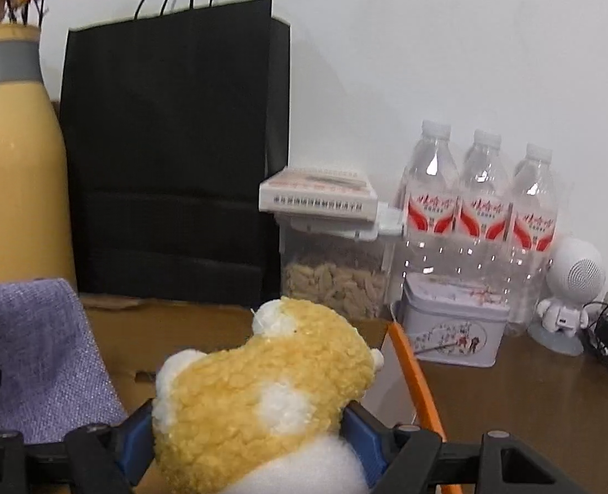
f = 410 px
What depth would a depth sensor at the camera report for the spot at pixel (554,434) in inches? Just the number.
10.6
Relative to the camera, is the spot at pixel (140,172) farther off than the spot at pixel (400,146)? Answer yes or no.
no
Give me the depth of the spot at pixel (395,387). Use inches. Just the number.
9.2
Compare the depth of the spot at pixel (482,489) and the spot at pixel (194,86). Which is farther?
spot at pixel (194,86)
